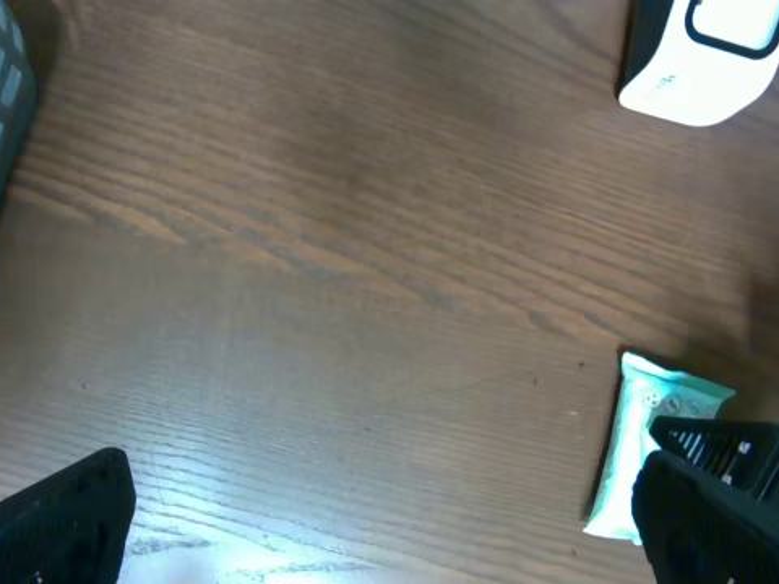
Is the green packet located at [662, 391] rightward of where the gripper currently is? Yes
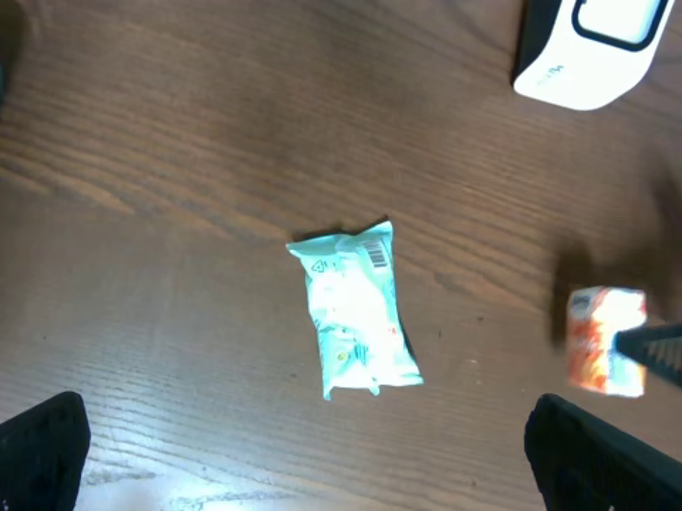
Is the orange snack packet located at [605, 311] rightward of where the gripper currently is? Yes
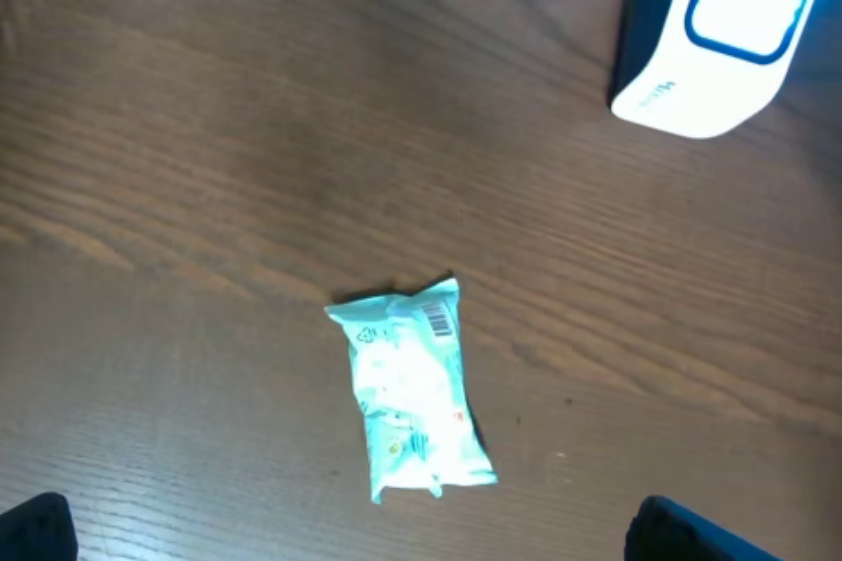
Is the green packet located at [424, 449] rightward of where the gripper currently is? Yes
